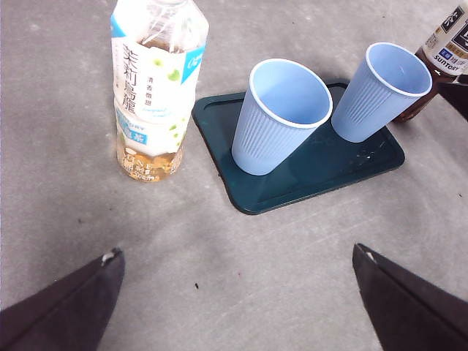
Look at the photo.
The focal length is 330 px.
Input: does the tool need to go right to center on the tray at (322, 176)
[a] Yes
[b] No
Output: [a] Yes
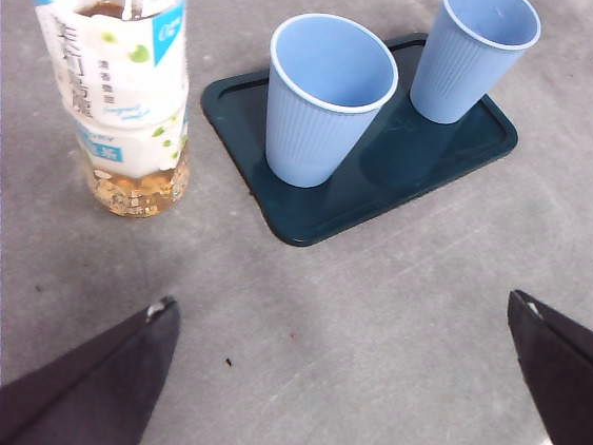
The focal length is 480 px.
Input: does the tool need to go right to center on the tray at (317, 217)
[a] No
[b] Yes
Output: [a] No
